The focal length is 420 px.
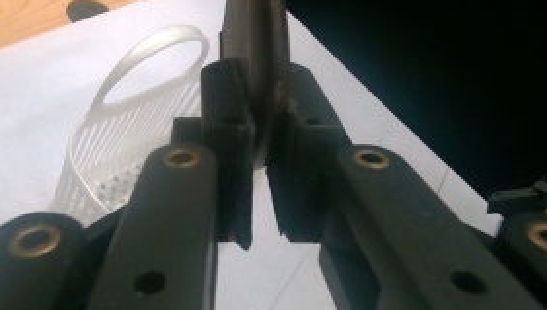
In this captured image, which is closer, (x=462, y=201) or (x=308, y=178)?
(x=308, y=178)

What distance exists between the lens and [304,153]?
8.7 cm

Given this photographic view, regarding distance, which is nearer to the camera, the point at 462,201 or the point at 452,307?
the point at 452,307

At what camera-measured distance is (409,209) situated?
0.228 feet

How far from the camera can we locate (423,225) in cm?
6.7

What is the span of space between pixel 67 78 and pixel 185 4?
0.183m

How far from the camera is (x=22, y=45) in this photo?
325mm

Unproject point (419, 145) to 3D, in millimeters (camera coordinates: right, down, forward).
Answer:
(188, -14, 576)

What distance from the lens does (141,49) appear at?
20.9cm

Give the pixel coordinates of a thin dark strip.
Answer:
[255,10]

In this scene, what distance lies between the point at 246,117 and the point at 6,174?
0.833 feet

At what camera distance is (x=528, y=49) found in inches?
29.54

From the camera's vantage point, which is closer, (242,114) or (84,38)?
(242,114)

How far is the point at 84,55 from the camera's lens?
353 mm

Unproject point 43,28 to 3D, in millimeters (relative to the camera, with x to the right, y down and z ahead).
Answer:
(-214, -118, 366)

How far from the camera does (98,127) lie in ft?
0.795

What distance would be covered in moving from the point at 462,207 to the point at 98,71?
1.476 feet

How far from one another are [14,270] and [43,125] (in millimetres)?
288
